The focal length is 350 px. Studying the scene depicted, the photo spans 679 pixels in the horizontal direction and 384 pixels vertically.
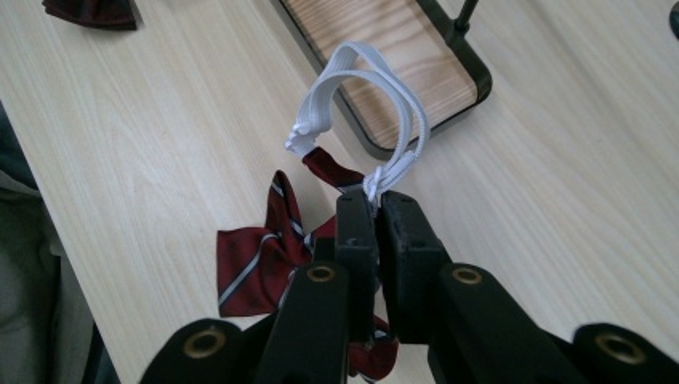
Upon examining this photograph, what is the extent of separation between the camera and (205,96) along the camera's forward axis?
271 millimetres

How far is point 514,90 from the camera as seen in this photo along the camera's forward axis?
10.66 inches

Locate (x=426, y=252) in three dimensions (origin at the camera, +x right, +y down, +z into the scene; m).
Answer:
(0.019, 0.013, 0.074)

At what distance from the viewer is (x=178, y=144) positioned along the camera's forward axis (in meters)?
0.27

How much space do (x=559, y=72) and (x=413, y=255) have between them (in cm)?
27.6

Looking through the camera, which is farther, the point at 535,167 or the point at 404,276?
the point at 535,167

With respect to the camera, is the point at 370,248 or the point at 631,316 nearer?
the point at 370,248

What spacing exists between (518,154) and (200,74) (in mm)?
253

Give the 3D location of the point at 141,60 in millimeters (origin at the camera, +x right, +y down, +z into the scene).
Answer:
(-157, -105, 276)

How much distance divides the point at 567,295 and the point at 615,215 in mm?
71

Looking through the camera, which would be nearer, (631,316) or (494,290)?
(494,290)

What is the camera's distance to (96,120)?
10.54 inches

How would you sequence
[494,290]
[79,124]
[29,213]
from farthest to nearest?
1. [29,213]
2. [79,124]
3. [494,290]

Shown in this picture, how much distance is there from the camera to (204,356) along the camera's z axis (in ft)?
0.17

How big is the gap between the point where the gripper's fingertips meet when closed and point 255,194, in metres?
0.16

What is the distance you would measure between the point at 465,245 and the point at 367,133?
0.11 meters

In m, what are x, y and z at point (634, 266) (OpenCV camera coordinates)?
(0.214, 0.054, 0.250)

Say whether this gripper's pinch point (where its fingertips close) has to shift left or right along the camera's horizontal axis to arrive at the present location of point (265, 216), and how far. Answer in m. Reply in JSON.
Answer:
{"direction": "left", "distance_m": 0.063}

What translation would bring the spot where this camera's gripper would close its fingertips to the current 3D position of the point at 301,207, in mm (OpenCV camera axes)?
(-36, 5, 145)

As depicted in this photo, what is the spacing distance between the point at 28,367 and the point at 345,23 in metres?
0.38

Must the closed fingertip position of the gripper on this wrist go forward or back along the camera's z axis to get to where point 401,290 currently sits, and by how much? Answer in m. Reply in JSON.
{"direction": "back", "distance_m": 0.037}

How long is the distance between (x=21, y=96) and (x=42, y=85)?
17 mm

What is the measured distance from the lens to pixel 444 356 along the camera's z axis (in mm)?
65

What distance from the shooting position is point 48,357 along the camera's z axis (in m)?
0.31

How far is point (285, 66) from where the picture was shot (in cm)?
27.4

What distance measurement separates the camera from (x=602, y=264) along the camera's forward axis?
9.84 inches

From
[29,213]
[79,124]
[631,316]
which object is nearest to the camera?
[631,316]
